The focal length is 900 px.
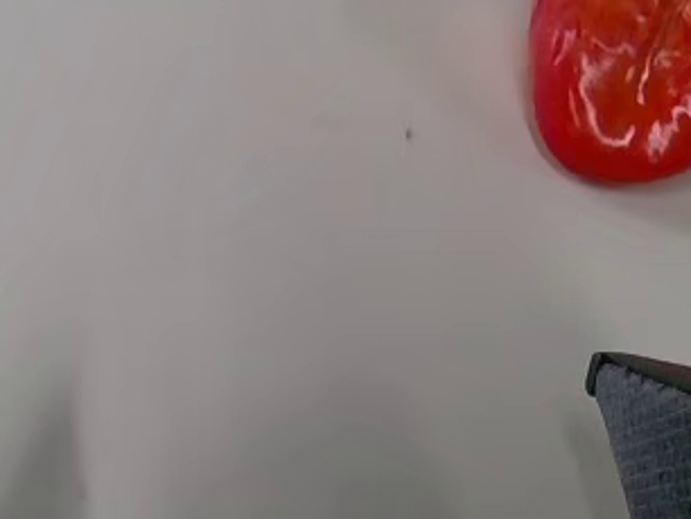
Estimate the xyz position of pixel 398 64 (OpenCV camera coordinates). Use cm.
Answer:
(1.1, -4.2, 20.0)

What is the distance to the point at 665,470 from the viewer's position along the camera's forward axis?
0.092m

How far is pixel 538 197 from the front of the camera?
0.569ft

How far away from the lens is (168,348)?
133 millimetres

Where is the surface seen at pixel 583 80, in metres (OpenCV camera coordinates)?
(0.042, -0.032, 0.171)

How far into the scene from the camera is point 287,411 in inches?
5.03

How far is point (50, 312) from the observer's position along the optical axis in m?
0.137

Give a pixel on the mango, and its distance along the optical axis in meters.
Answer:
(680, 1), 0.168 meters

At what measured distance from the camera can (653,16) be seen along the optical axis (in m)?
0.168

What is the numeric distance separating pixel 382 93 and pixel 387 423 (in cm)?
8.7

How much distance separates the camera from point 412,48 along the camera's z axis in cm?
20.4

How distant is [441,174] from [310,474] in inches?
2.93

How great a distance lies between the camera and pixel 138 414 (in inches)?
4.89
